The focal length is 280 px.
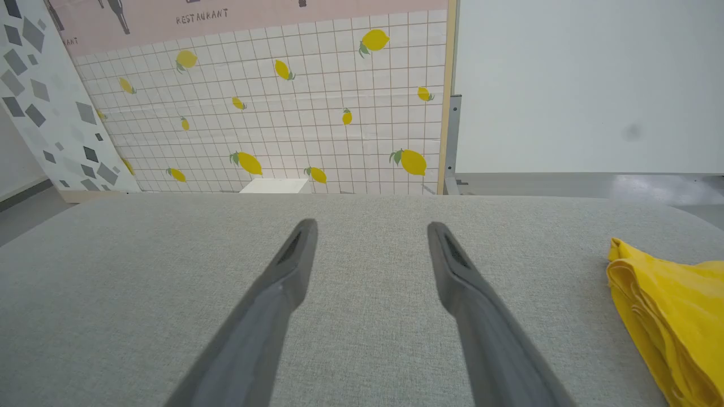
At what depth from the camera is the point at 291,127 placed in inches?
35.90

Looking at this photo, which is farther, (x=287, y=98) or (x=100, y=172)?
(x=100, y=172)

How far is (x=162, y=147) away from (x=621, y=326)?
1.311m

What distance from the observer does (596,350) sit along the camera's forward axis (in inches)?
7.79

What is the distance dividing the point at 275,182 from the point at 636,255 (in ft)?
3.121

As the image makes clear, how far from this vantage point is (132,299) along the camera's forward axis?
274 millimetres

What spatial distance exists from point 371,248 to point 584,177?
3.423ft

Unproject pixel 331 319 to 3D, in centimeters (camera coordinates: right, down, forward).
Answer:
(-2.6, 10.0, 23.6)

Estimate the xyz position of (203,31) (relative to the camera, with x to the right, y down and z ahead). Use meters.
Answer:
(-0.467, -0.499, 0.800)

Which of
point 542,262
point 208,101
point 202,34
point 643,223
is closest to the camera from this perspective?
point 542,262

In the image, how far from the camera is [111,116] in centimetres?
100.8

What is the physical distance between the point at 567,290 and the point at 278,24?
870 millimetres

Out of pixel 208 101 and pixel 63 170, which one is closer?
pixel 208 101

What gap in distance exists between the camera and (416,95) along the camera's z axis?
0.794m

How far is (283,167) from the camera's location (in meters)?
0.995

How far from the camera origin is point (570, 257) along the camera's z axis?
0.281 metres

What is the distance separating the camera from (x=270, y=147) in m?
0.964

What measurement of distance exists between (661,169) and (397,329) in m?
1.243

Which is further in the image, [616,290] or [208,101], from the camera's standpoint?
[208,101]

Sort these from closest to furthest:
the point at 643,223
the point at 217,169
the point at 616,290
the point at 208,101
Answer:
1. the point at 616,290
2. the point at 643,223
3. the point at 208,101
4. the point at 217,169

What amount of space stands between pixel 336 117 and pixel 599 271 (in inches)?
29.76

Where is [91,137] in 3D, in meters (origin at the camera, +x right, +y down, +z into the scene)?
(-1.088, -0.261, 1.076)

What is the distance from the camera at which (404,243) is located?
0.317 meters
